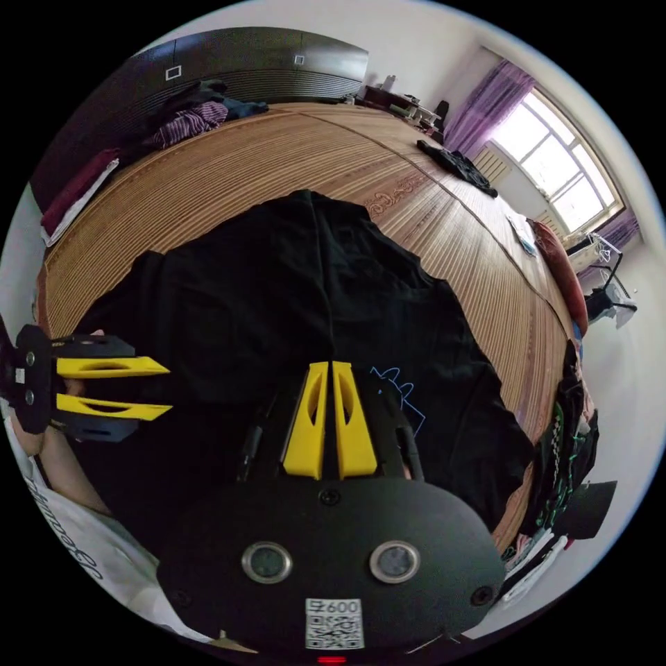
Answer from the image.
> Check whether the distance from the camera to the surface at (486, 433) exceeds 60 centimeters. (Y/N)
N
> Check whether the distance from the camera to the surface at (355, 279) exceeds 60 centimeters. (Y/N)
N
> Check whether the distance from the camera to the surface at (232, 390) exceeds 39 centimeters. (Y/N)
N
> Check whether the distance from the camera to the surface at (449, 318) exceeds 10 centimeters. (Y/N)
Y
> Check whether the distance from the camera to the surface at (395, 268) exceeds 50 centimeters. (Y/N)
N
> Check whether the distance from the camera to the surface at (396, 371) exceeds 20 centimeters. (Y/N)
Y
